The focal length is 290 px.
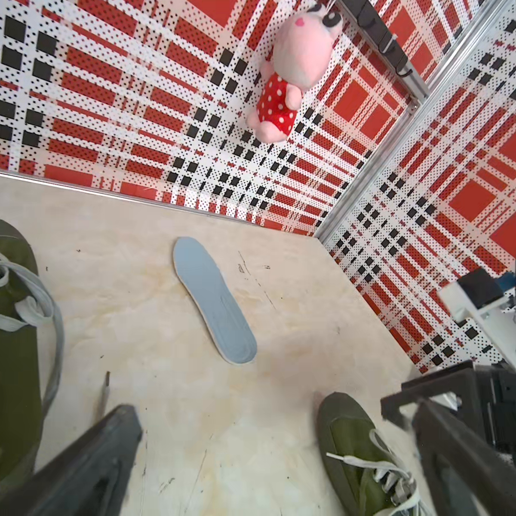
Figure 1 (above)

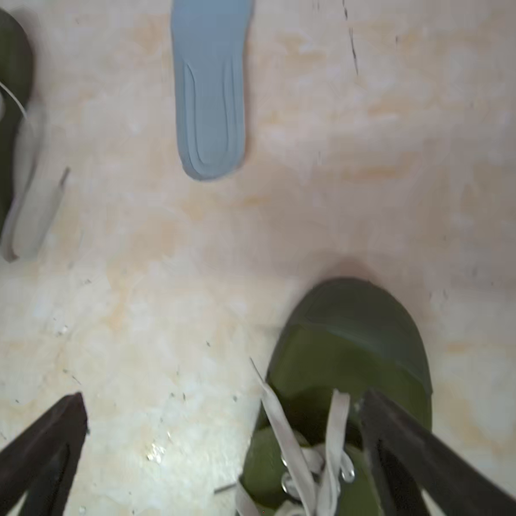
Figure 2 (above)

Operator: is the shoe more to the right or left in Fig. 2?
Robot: right
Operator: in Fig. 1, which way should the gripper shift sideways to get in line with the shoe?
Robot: right
